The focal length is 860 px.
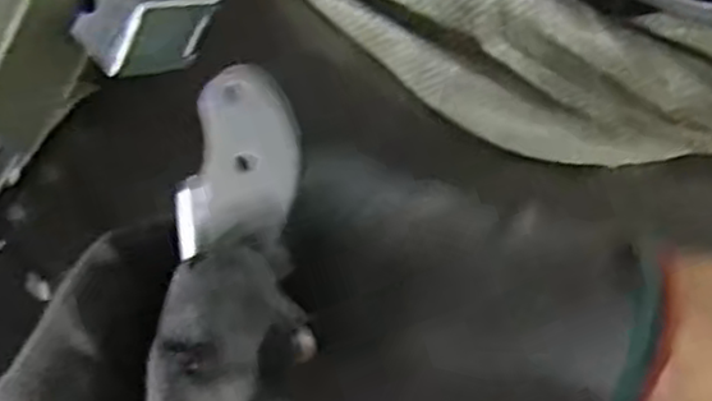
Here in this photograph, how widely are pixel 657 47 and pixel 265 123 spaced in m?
0.191

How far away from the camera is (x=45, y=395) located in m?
0.194

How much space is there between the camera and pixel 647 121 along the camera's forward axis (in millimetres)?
337

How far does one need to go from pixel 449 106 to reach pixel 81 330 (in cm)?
21.4

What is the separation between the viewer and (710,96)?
0.316 metres

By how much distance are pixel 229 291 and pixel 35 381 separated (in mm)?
43

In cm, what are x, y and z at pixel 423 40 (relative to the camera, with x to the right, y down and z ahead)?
(3.0, -7.0, 36.8)

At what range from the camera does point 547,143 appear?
364mm

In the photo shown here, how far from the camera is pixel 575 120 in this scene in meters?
0.351

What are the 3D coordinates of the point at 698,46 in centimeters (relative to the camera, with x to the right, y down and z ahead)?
(13.6, -6.1, 32.2)

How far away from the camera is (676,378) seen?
224 millimetres

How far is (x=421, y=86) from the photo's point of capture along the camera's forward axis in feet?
1.244

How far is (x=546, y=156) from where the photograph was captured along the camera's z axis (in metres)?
0.368

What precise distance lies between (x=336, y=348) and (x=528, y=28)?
0.181 meters

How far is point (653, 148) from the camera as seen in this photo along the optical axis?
0.344 m

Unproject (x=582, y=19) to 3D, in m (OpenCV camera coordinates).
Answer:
(0.093, -0.074, 0.339)
